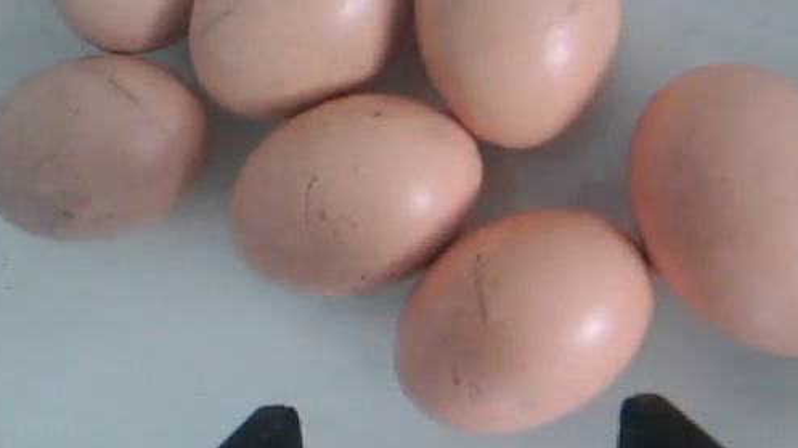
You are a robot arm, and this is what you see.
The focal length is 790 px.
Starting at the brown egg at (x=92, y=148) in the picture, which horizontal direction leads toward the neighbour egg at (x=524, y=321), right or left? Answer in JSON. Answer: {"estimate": "right"}
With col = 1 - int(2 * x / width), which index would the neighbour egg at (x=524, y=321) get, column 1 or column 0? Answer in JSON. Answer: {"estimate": "column 0"}
